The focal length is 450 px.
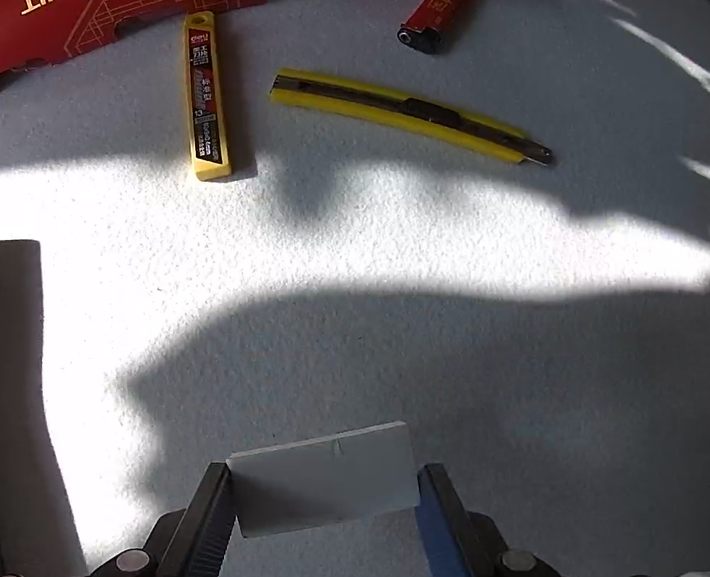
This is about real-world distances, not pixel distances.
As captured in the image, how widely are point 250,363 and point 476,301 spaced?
0.341 ft

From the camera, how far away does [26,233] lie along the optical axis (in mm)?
183

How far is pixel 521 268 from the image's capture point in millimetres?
205

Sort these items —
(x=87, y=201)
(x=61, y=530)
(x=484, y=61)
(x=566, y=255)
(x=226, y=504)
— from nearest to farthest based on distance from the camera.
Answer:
(x=226, y=504)
(x=61, y=530)
(x=87, y=201)
(x=566, y=255)
(x=484, y=61)

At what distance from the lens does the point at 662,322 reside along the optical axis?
21.1 centimetres

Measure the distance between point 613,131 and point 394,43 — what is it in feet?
0.466

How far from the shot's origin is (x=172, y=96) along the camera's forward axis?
205 millimetres

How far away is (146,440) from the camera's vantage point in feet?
0.555

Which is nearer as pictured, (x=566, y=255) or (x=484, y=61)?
(x=566, y=255)

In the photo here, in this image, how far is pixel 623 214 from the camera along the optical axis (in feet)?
0.729

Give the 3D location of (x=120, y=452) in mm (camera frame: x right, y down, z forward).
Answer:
(-103, 69, 166)

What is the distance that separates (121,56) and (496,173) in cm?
21.7

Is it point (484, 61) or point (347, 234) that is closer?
point (347, 234)

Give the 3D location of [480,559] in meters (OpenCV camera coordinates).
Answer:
(0.026, 0.052, 0.073)

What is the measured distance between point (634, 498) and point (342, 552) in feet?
0.522

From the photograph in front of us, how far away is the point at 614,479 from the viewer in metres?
0.187

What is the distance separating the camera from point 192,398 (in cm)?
17.6

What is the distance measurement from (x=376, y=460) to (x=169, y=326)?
114 millimetres

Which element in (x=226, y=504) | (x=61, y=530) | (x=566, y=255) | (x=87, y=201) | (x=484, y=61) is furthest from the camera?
(x=484, y=61)

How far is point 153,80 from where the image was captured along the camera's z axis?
0.207m

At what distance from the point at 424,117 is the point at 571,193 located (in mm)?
88

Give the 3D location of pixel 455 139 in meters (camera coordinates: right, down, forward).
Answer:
(0.051, -0.077, 0.215)

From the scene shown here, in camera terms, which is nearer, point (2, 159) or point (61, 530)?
point (61, 530)
